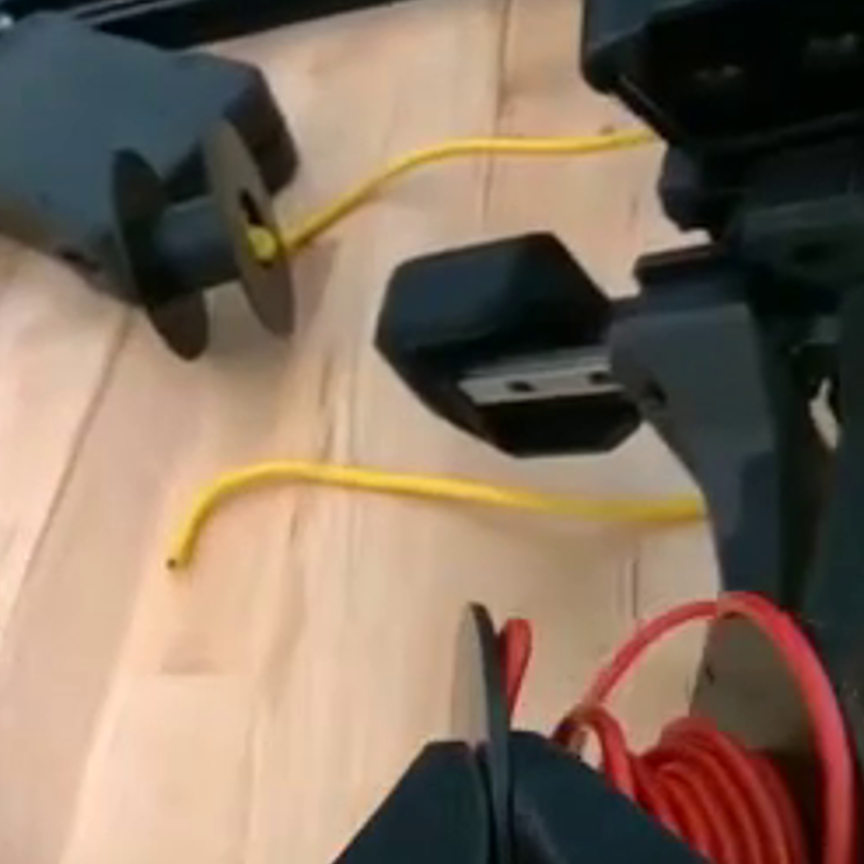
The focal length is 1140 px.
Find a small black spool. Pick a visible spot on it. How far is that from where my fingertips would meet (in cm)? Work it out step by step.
Where the fingertips would meet: pixel (495, 786), depth ≈ 11.0 cm
Small black spool: pixel (183, 243), depth ≈ 34.7 cm
Ahead = object depth − fingertip depth = 34.7 − 11.0 = 23.7 cm
Right of the fingertips ≈ -7.3 cm
Down from the fingertips ≈ -12.5 cm
Distance = √(ahead² + right² + down²) = √(23.7² + (-7.3)² + (-12.5)²) = 27.8 cm
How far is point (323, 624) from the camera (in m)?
0.30
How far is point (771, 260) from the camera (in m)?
0.20
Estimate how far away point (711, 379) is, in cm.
19.7
